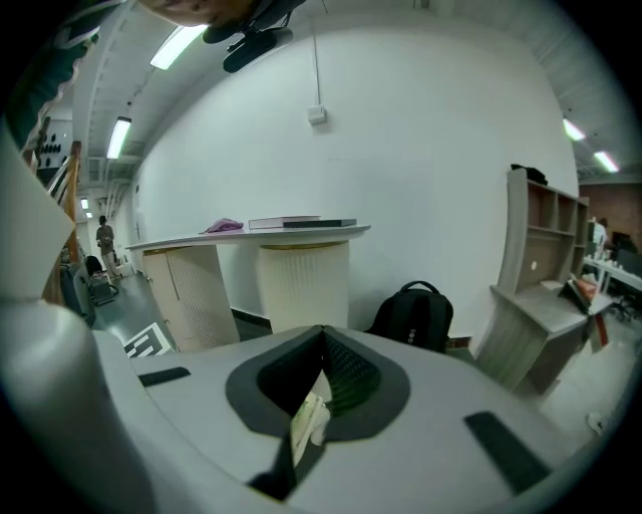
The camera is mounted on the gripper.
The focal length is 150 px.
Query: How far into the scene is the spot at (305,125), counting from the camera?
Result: about 66.3 cm
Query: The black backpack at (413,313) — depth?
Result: about 51.3 cm
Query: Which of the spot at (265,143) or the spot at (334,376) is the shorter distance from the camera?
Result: the spot at (334,376)
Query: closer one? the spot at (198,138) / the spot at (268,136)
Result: the spot at (268,136)
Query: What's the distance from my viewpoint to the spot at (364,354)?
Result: about 6.9 cm
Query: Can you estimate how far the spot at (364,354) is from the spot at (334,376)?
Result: about 3.7 cm
